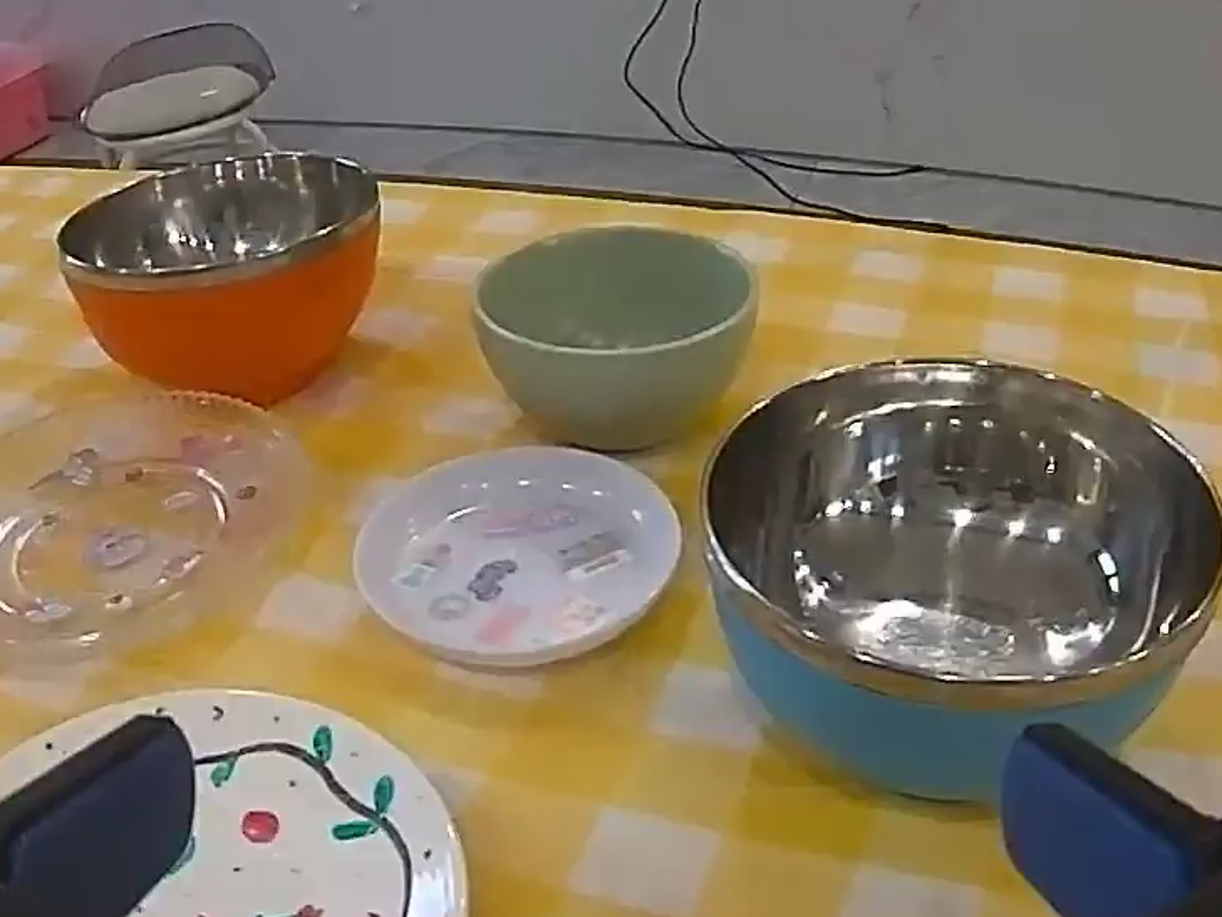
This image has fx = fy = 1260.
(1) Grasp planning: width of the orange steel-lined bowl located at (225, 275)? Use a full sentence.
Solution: The real-world width of the orange steel-lined bowl located at (225, 275) is close to 109 mm.
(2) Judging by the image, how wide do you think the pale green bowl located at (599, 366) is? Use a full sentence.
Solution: To grasp the pale green bowl located at (599, 366), the gripper must open about 85 mm.
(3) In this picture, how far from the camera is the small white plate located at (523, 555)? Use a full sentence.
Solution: The small white plate located at (523, 555) lies at roughly 376 mm from the camera.
